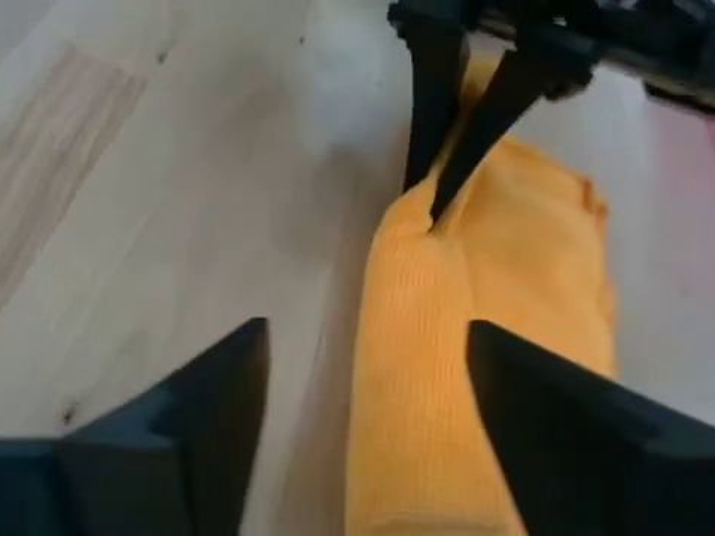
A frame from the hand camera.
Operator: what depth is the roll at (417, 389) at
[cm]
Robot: I'd estimate 15.7 centimetres.
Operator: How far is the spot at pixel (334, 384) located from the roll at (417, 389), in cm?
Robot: Around 2.9 centimetres, point to point.
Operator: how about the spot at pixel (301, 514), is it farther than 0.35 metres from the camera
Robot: no
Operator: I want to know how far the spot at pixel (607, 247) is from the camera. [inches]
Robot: It's about 11.3 inches away.
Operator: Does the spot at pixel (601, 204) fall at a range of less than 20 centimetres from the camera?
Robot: no
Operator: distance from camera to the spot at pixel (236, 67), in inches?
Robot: Around 8.3 inches.
